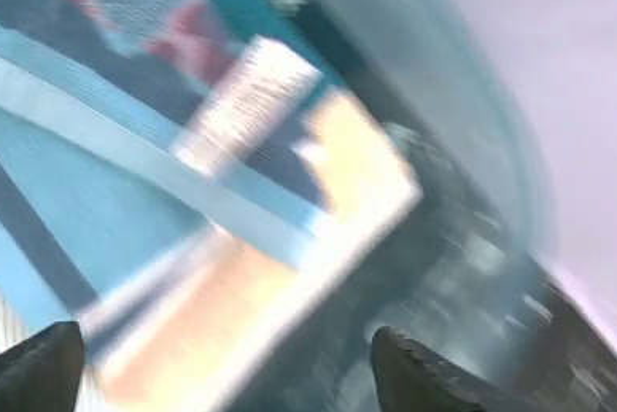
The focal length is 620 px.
<question>Test item: indicate whether the white barcode label is located left or right of the gripper.</question>
<answer>right</answer>
<question>How much farther forward along the gripper's axis is the white barcode label than the fingertips (inches)?</question>
<answer>4</answer>
